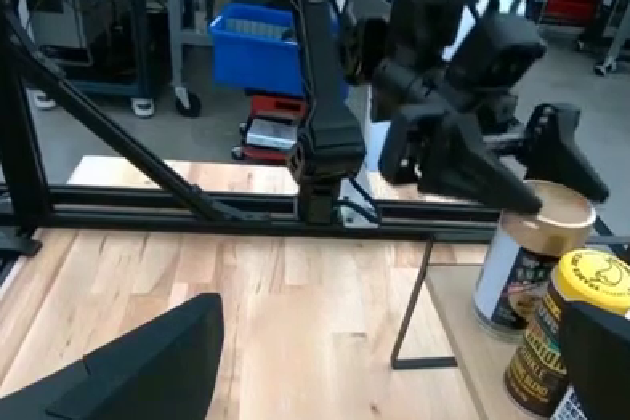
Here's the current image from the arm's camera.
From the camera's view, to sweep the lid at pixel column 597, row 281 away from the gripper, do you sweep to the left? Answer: No.
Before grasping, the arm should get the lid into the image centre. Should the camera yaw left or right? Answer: Right.
